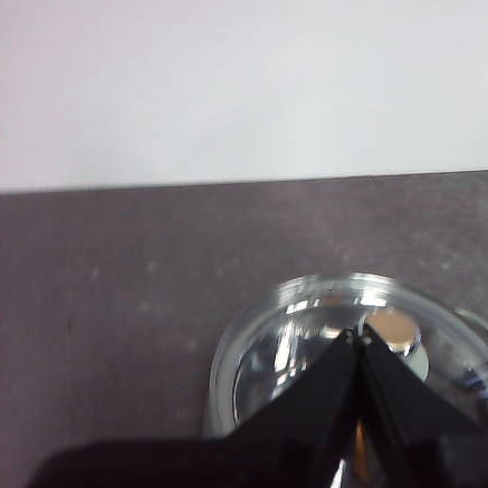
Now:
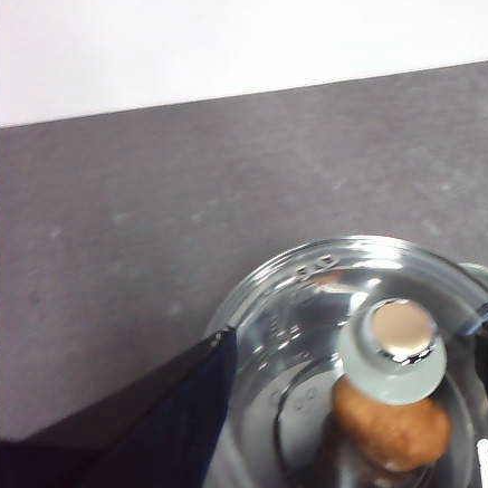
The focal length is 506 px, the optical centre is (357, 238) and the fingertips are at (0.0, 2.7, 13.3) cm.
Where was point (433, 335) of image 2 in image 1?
[420, 339]
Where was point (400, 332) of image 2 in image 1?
[391, 332]
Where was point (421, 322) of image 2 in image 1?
[410, 327]
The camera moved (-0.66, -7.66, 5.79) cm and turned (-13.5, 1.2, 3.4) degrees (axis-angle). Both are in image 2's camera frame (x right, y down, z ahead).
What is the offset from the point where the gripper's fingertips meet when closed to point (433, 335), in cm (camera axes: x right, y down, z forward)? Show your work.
Match in image 1: (420, 339)
Lens distortion: small
With the camera's turn undone = (420, 339) rotated by (13.5, -1.2, -3.4) degrees = (410, 215)
Parallax in y = 215 - 335 = -120 px
Pixels from centre = 215 - 238 = -23 px
Depth = (focal length × move down - pixels from centre × move ahead) / parallax = (506 × (-7.66) - (-23) × 5.79) / (-120) = (-3875.96 - (-133.17)) / (-120) = -3742.79 / (-120) = 31.2 cm
Right of the camera = (x - centre x) × depth / focal length = (433 - 357) × 31.2 / 506 = 4.7 cm
Down from the camera = (y - centre y) × depth / focal length = (335 - 238) × 31.2 / 506 = 6.0 cm
Offset = (right, down, depth) - fingertips = (4.7, 6.0, 31.2) - (0.0, 2.7, 13.3) = (4.7, 3.3, 17.9) cm
Between the fingers? no
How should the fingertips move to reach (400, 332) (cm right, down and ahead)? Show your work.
Match in image 1: (391, 332)
Lens distortion: small
With the camera's turn undone = (391, 332) rotated by (13.5, -1.2, -3.4) degrees = (382, 210)
Parallax in y = 210 - 332 = -122 px
Pixels from centre = 210 - 238 = -28 px
Depth = (focal length × move down - pixels from centre × move ahead) / parallax = (506 × (-7.66) - (-28) × 5.79) / (-122) = (-3875.96 - (-162.12)) / (-122) = -3713.84 / (-122) = 30.4 cm
Right of the camera = (x - centre x) × depth / focal length = (400 - 357) × 30.4 / 506 = 2.6 cm
Down from the camera = (y - centre y) × depth / focal length = (332 - 238) × 30.4 / 506 = 5.6 cm
Offset = (right, down, depth) - fingertips = (2.6, 5.6, 30.4) - (0.0, 2.7, 13.3) = (2.6, 2.9, 17.1) cm
Between the fingers? no
